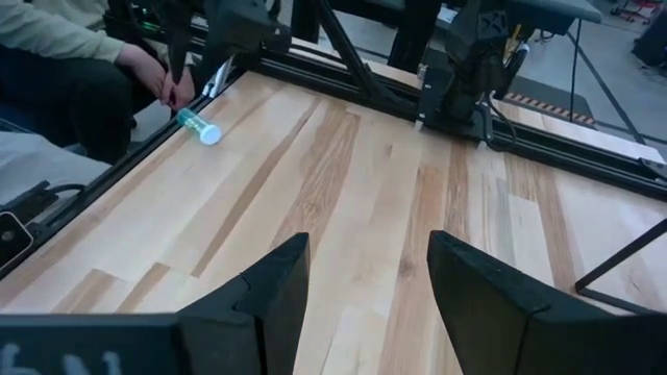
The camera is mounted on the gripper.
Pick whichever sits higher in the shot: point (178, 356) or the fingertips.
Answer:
The fingertips are higher in the shot.
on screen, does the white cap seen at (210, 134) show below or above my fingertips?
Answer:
The white cap seen at (210, 134) appears above the fingertips in the picture.
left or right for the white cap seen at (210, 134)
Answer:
Should be left.
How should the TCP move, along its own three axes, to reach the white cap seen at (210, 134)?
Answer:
It's 0.180 m left, 0.034 m down and 0.341 m forward in the gripper's frame.
